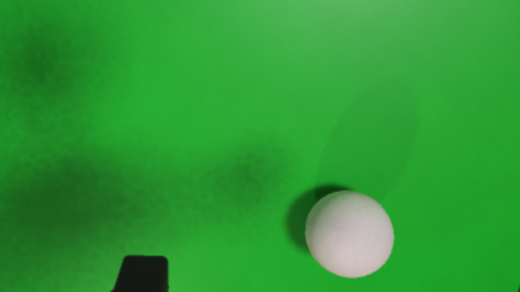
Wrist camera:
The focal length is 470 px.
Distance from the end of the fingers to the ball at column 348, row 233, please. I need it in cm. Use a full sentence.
Right now, the ball at column 348, row 233 is 11.3 cm from the gripper tips.

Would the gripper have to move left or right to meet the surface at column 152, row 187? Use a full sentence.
In the photo, the surface at column 152, row 187 is found to the left of the gripper.

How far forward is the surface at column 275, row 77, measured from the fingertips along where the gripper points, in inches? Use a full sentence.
The approach depth from the fingertips to the surface at column 275, row 77 is about 5.3 in.

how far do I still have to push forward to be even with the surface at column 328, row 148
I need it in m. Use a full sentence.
Along where the gripper points, the separation between its tips and the surface at column 328, row 148 is 0.134 m.

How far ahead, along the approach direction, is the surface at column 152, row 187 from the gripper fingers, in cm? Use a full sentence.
Measured along the approach axis, the fingertips are short of the surface at column 152, row 187 by 13.3 cm.

